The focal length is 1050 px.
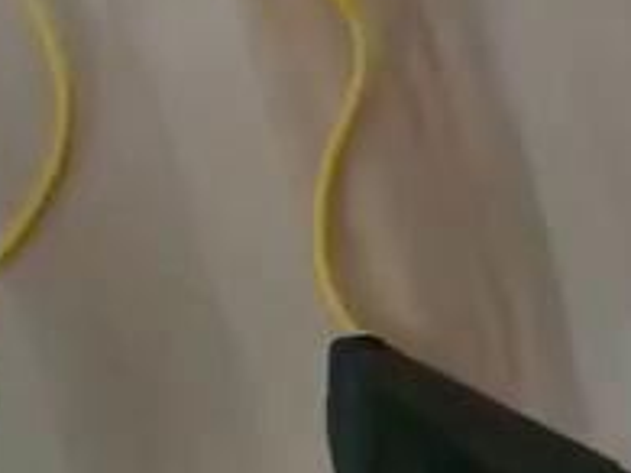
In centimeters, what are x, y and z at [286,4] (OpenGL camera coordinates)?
(-0.5, 3.4, -15.4)

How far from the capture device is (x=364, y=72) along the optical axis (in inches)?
6.19

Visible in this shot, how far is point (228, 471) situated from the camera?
0.16 meters

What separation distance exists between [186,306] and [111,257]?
0.52 inches

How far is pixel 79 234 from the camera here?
152 millimetres

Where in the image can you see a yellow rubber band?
(186, 92)

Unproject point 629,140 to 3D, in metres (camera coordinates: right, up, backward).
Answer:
(0.044, 0.014, -0.166)

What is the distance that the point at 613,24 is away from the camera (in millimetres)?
163

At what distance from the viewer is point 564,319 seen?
0.17 m

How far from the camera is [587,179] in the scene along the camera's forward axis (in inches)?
6.51

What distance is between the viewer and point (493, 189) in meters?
0.16

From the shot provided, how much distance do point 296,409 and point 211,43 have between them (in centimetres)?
5.6

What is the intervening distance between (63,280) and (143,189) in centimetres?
1.8

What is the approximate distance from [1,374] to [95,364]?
0.01 metres

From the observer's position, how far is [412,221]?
16.1cm
